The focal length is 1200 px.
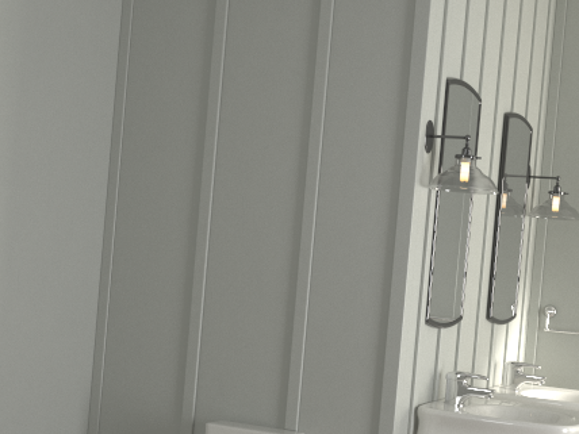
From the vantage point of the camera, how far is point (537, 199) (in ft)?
18.0

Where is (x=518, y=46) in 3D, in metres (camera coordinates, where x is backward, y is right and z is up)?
(-4.94, 0.94, 0.70)

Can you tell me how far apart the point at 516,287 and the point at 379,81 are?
156cm

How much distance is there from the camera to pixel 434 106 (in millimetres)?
4043

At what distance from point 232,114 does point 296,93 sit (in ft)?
0.84

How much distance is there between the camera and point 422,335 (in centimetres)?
405

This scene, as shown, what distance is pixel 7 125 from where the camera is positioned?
3855 millimetres

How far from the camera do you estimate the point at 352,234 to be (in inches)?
157

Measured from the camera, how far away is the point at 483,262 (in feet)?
15.4

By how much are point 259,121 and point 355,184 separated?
0.43 m

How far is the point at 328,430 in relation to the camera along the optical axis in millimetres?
3969

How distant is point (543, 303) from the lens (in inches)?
215

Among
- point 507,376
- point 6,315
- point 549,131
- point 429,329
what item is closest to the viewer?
point 6,315

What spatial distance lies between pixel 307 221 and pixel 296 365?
1.61ft

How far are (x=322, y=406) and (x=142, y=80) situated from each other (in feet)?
4.43

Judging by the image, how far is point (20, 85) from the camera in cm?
391

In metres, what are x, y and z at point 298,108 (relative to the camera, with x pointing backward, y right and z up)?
(-4.09, 0.03, 0.37)

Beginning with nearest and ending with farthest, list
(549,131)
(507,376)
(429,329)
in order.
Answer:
(429,329) → (507,376) → (549,131)

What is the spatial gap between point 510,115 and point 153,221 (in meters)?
1.55

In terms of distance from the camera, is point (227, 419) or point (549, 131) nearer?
point (227, 419)

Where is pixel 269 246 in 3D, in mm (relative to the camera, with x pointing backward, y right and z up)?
(-4103, -67, -103)

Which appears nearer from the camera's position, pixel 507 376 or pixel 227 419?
pixel 227 419

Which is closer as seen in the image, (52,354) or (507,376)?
(52,354)
